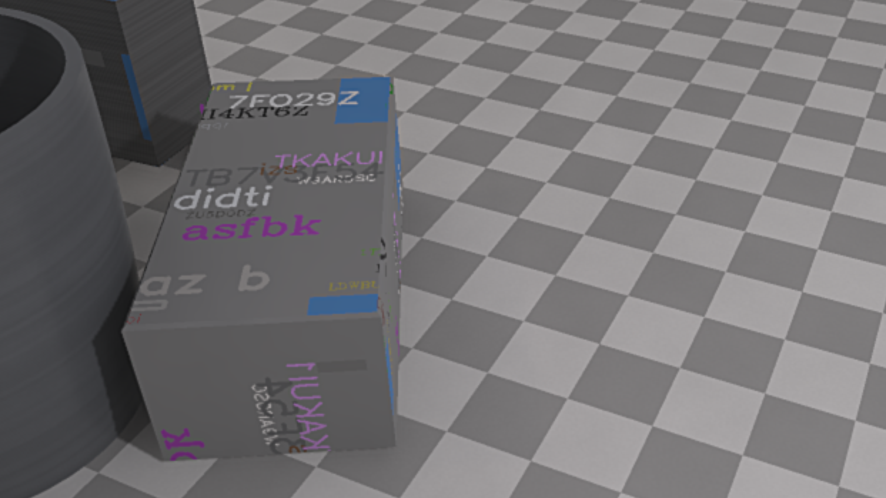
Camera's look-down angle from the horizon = 36°
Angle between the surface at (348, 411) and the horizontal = 90°
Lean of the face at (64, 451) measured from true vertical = 8°
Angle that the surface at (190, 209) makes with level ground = 0°
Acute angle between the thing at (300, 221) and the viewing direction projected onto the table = 1°
